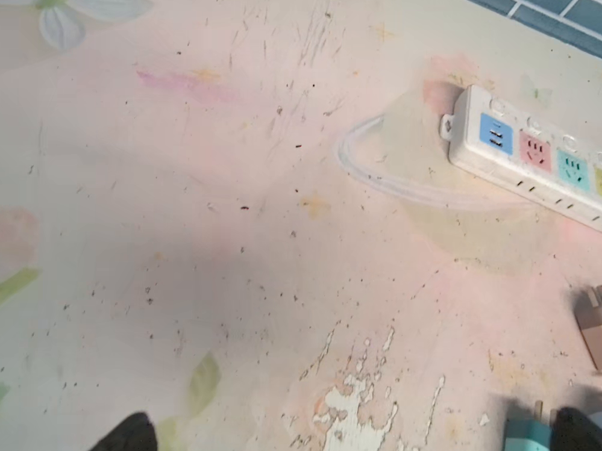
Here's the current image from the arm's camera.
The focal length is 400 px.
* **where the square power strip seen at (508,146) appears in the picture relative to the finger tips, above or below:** above
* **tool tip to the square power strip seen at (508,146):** 32 cm
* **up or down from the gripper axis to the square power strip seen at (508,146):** down
